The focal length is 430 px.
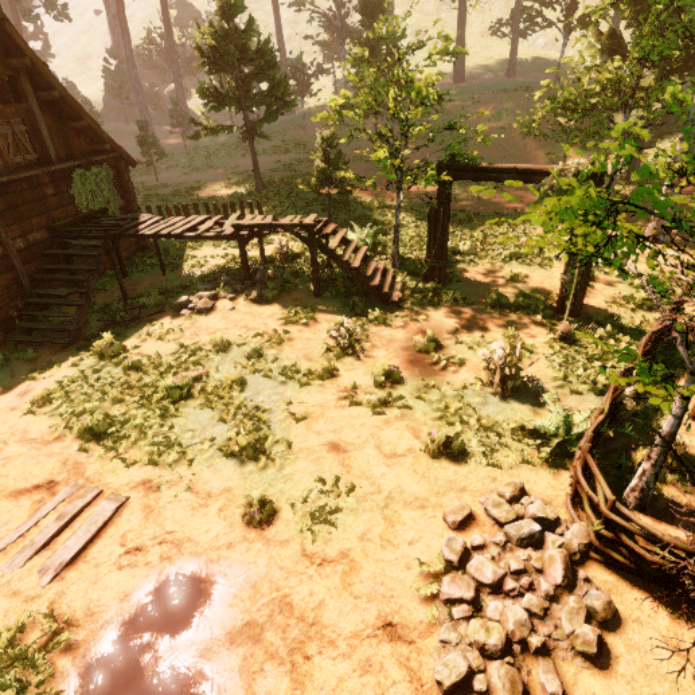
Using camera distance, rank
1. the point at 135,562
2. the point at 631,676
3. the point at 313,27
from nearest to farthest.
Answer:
1. the point at 631,676
2. the point at 135,562
3. the point at 313,27

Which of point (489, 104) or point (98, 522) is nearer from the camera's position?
point (98, 522)

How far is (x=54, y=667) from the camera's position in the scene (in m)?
4.64

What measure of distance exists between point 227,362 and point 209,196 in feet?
50.6

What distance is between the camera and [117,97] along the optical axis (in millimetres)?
40955

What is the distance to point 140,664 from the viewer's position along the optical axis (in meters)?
4.71

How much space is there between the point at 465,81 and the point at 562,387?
39.1 meters

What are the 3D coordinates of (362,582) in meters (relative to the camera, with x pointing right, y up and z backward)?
(0.19, -2.90, -5.31)

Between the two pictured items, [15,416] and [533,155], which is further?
[533,155]

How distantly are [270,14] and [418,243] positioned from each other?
62744 mm

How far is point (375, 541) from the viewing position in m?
5.78

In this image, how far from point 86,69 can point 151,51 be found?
26.7m

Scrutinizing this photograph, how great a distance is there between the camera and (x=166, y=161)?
3425 cm

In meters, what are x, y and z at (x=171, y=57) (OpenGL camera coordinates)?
(-14.83, 24.52, -36.59)

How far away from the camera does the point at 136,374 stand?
30.9ft

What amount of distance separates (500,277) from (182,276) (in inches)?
404

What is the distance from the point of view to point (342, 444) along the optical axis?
739 cm

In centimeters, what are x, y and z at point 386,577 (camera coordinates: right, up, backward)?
(49, -286, -535)

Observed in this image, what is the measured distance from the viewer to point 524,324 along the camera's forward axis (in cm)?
1094

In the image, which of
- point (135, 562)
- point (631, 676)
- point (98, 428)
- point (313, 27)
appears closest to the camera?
point (631, 676)

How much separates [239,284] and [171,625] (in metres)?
9.06

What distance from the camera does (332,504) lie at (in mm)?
6319

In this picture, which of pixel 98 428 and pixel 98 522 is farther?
pixel 98 428
